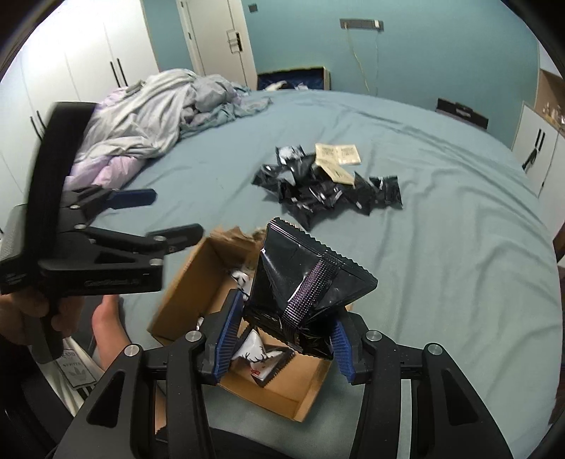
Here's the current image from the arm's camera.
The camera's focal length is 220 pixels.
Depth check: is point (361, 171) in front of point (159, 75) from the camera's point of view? yes
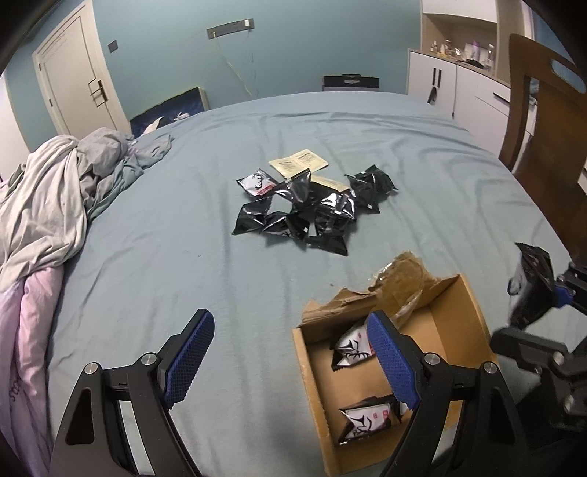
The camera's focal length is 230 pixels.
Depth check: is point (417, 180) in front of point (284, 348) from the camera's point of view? no
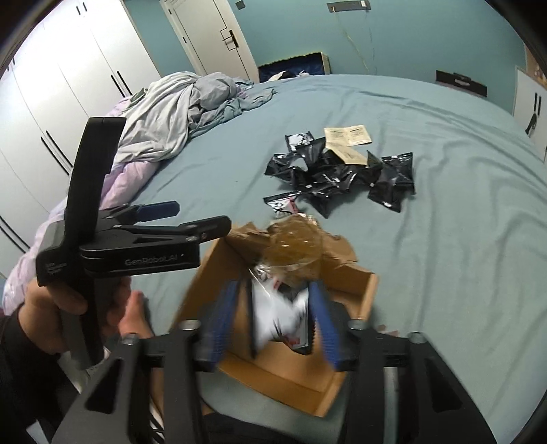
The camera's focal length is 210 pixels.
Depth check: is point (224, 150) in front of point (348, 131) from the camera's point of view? no
